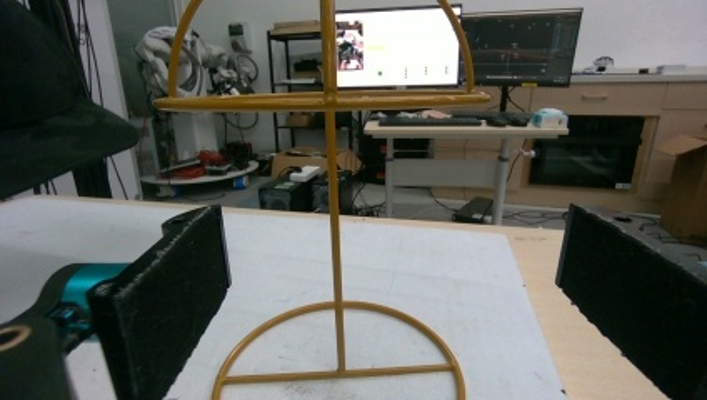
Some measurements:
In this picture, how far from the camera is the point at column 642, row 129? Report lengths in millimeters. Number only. 2152
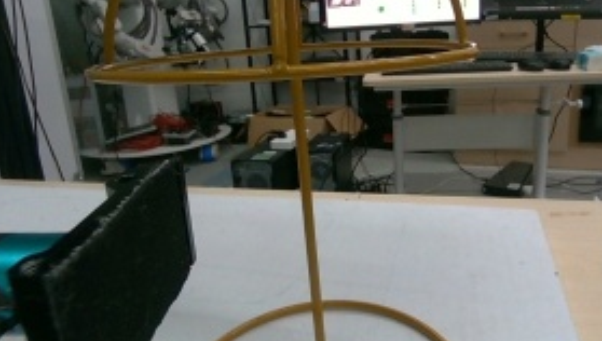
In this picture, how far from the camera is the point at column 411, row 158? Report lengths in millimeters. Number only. 2808
